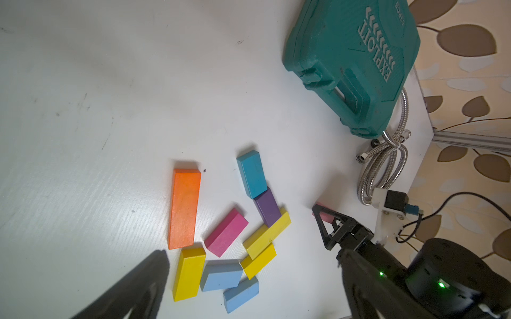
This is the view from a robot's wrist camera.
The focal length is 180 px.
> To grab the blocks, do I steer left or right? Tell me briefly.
Left, judging by the image.
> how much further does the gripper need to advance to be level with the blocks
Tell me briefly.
Approximately 97 mm.
